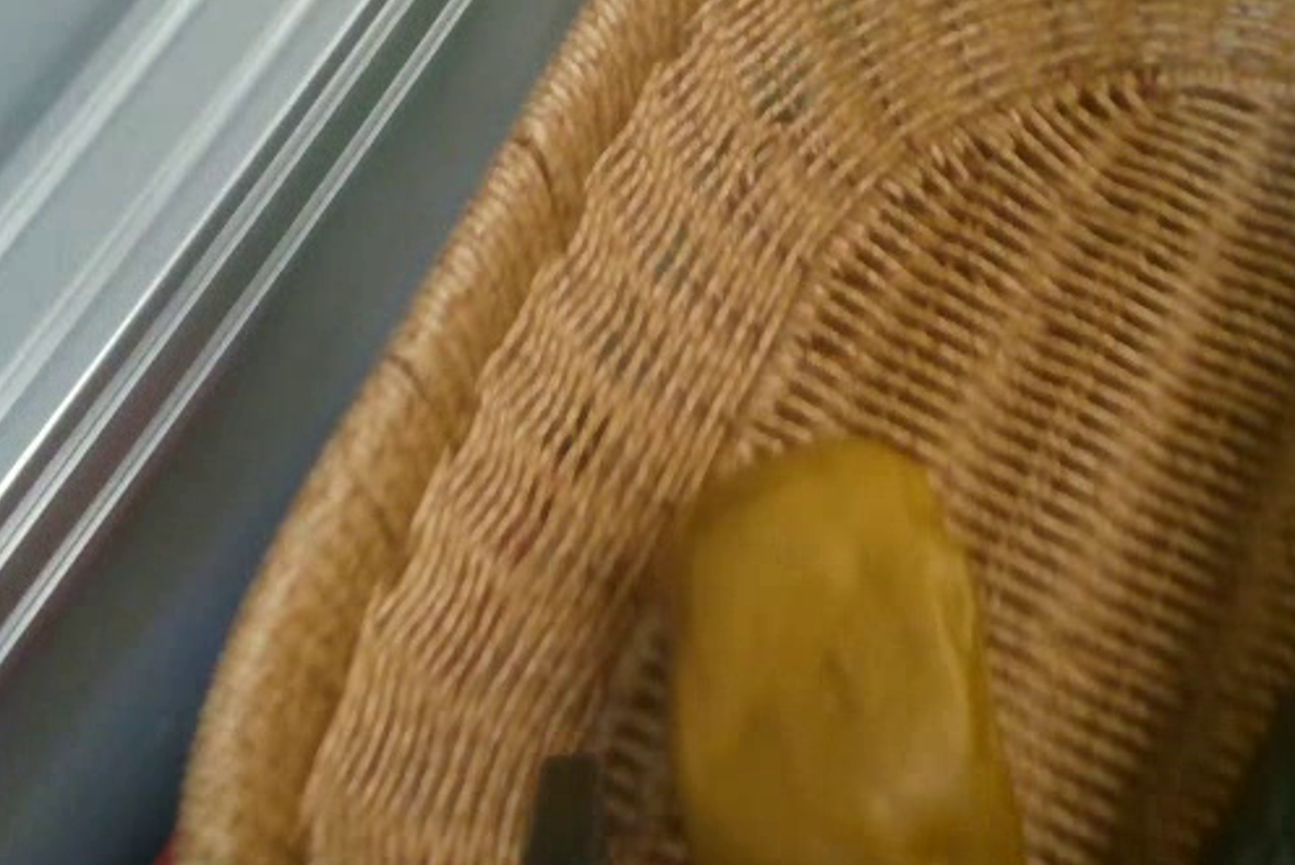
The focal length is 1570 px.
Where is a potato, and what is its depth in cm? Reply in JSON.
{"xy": [849, 704], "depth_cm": 24.7}
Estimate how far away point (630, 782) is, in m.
0.291
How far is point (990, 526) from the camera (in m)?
0.309
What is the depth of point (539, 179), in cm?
27.7
